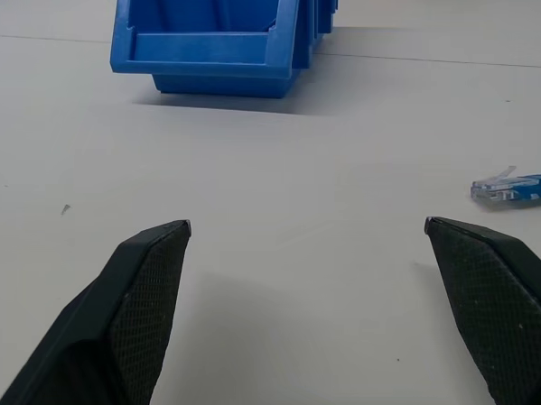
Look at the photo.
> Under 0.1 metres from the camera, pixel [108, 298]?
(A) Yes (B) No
A
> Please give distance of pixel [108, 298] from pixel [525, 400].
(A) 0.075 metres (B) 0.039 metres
A
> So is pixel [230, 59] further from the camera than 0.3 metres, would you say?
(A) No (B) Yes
A
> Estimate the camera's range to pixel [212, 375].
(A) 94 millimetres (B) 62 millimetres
A
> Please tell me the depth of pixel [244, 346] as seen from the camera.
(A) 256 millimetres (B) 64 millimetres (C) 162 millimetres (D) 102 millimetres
D
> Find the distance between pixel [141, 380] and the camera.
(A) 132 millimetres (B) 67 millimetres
B
